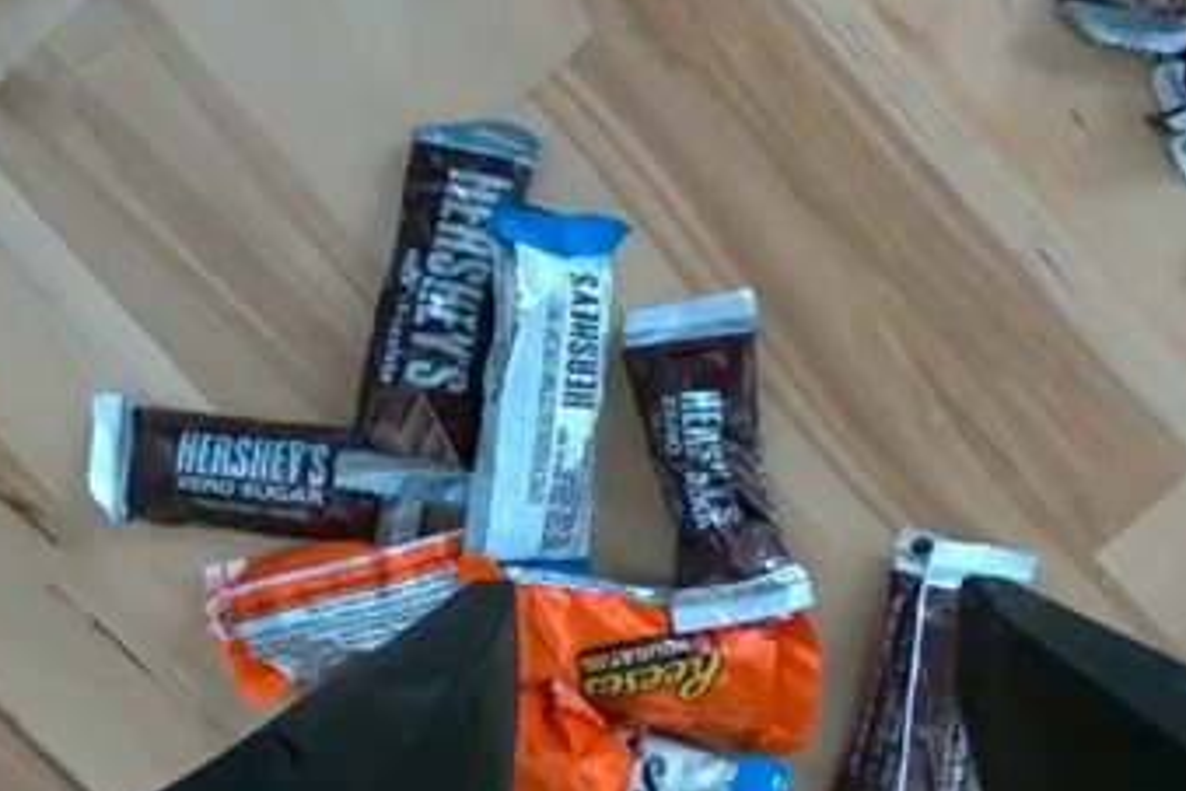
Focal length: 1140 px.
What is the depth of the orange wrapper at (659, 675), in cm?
25.6
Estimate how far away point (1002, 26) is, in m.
0.263
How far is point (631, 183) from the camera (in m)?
0.267
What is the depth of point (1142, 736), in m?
0.074
